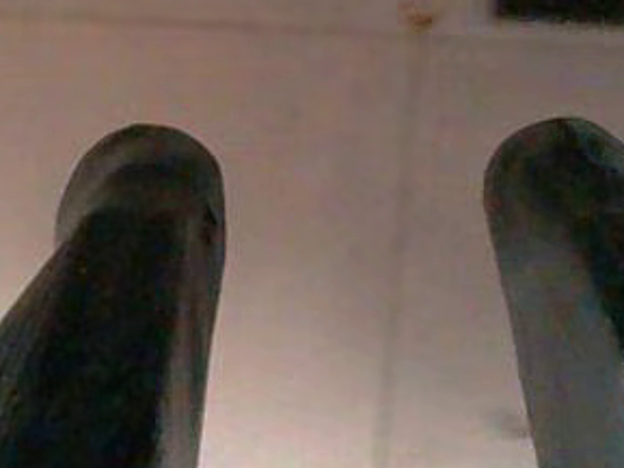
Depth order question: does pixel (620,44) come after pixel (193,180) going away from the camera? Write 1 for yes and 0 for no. 1
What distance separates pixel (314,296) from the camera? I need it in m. 0.559 m
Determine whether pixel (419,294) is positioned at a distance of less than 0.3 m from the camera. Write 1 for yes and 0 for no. 0
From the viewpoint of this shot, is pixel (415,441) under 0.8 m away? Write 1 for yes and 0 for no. 1
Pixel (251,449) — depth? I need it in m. 0.559 m
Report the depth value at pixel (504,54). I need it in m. 0.552 m
